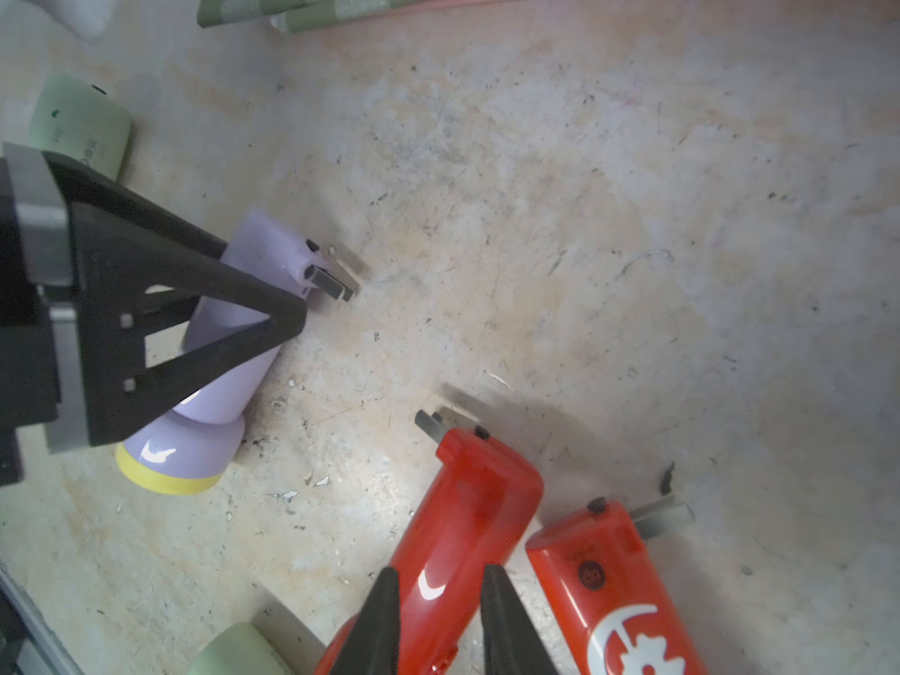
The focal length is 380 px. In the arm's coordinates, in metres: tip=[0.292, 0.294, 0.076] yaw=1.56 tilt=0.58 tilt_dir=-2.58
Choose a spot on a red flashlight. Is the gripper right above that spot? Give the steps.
Red flashlight: at (477, 496)
Where the gripper would land: (477, 527)
Offset right in the image ≈ 0.000 m
Offset up in the image ≈ 0.009 m
Image right, in the arm's axes = (cos(yaw), sin(yaw)) = (cos(1.56), sin(1.56)) = (0.011, 1.000)
Image up, in the arm's axes = (-sin(yaw), cos(yaw)) = (-1.000, 0.011)
Move = offset right · image right + offset up · image up = 0.000 · (0.011, 1.000) + 0.009 · (-1.000, 0.011) = (-0.009, 0.000) m
Goal = tip + move = (0.292, 0.294) + (-0.009, 0.000) = (0.283, 0.294) m
Length of the move = √((-0.009)² + 0.000²) = 0.009 m
Lined up (within 0.02 m)? 0.009 < 0.02, so yes
